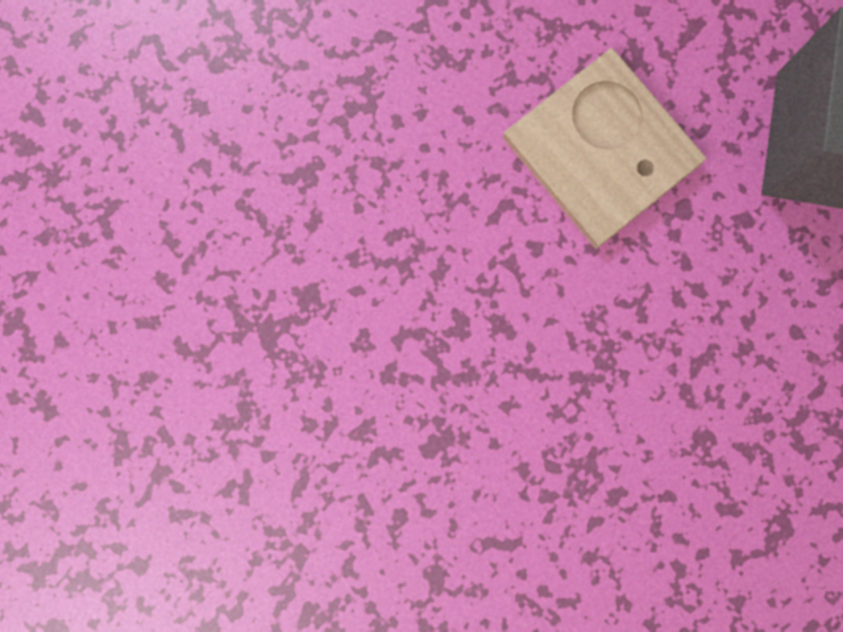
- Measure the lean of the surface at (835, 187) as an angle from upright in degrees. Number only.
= 0
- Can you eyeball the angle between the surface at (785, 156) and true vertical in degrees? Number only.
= 0
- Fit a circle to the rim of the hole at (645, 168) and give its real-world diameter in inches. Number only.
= 0.4
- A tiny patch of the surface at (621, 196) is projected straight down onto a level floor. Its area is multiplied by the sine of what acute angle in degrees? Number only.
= 90
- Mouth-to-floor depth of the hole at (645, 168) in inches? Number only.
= 0.3
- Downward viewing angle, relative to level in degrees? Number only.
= 83
